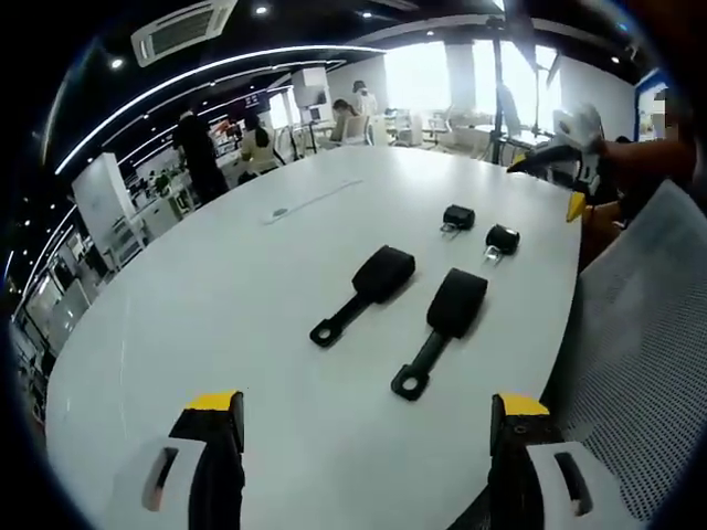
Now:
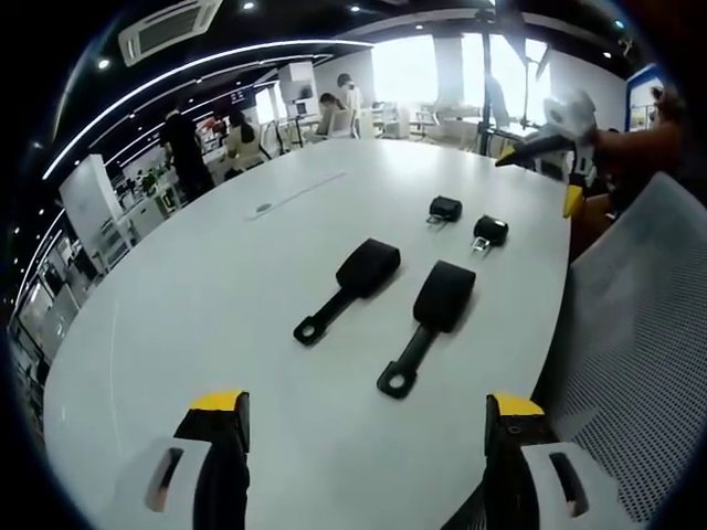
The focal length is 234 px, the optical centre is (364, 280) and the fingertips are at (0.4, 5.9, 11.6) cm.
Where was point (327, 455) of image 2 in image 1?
[339, 454]
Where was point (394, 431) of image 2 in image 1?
[406, 431]
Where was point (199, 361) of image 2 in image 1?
[210, 362]
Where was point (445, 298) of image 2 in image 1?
[458, 305]
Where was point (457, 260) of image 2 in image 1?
[470, 267]
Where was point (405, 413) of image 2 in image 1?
[418, 415]
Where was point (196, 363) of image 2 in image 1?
[207, 364]
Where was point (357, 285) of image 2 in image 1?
[372, 290]
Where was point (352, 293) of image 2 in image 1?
[368, 298]
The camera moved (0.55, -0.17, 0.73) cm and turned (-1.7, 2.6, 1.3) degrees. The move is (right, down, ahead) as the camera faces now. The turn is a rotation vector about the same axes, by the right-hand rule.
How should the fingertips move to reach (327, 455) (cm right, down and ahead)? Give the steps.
In image 1: (339, 454)
Lens distortion: too large to triangulate
Depth by eye ≈ 14.8 cm
Right of the camera ≈ -3.0 cm
Down from the camera ≈ 14.1 cm
Offset = (right, down, depth) − fingertips = (-3.0, 14.1, 14.8) − (0.4, 5.9, 11.6) = (-3.4, 8.2, 3.2) cm
Would closing now pinch that exact spot? no
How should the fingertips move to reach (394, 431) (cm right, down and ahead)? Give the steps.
In image 1: (406, 431)
Lens distortion: too large to triangulate
Depth by eye ≈ 16.1 cm
Right of the camera ≈ 2.5 cm
Down from the camera ≈ 12.3 cm
Offset = (right, down, depth) − fingertips = (2.5, 12.3, 16.1) − (0.4, 5.9, 11.6) = (2.1, 6.4, 4.5) cm
Would closing now pinch that exact spot? no
